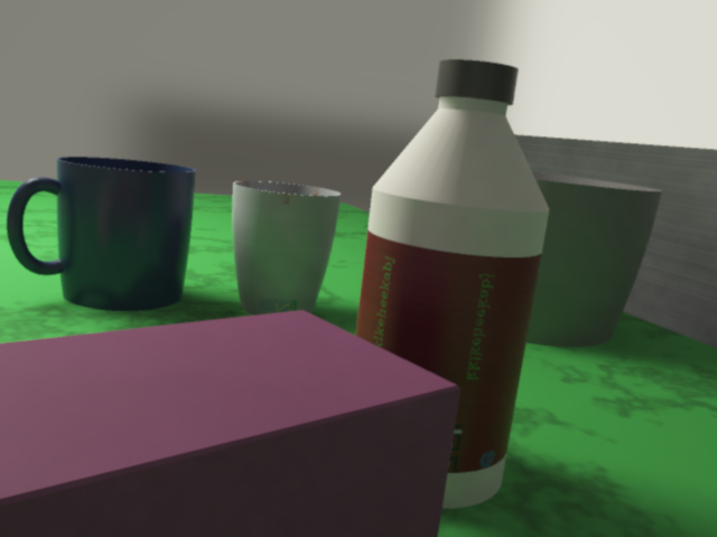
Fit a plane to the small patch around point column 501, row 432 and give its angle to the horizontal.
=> Approx. 89°.
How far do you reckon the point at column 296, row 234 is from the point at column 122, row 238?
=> Approx. 0.114 metres.
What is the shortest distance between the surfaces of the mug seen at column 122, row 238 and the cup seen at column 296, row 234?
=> Approx. 0.028 metres.
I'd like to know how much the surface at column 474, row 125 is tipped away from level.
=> Approx. 57°.
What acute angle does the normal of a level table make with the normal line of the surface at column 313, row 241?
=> Approx. 85°.
